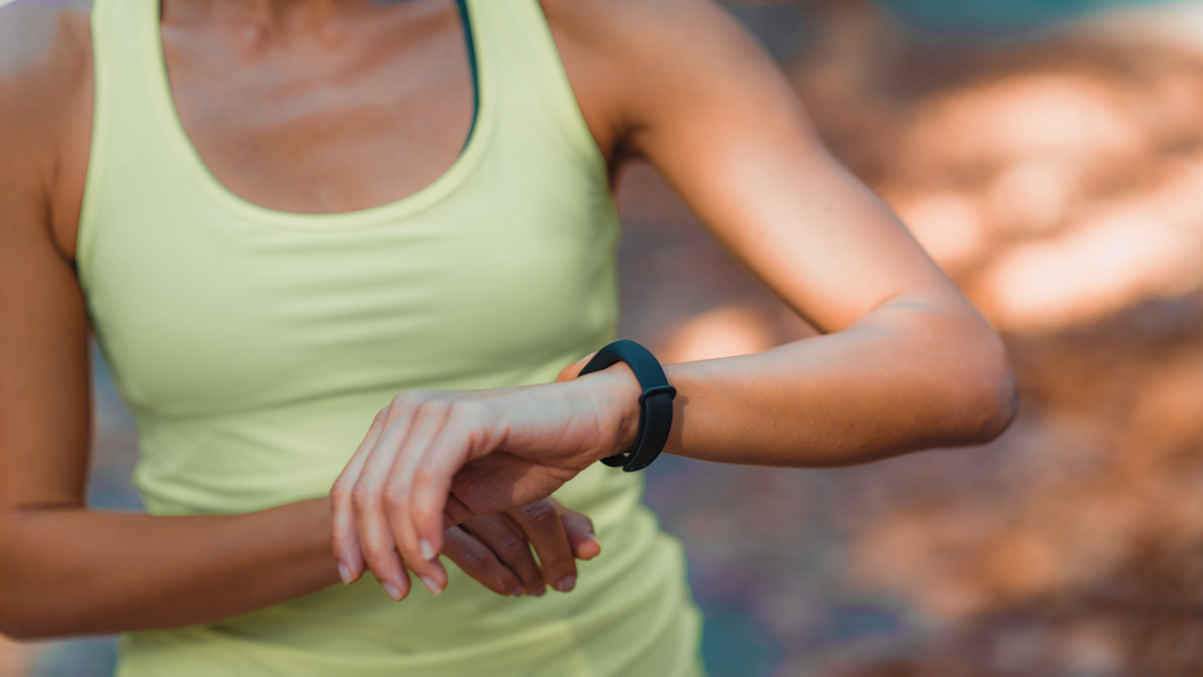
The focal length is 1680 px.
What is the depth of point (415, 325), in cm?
89.6
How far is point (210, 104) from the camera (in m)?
0.913
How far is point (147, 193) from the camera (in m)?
0.879
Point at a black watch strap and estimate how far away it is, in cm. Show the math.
Location: (646, 401)
Edge pixels: (630, 340), (651, 462)
Size in the image = √((651 - 630)² + (462 - 340)²) = 124 px
Actual size ≈ 6.0 cm
Distance = focal length · actual size / size in the image = 1680 · 6.0 / 124 = 81.3 cm
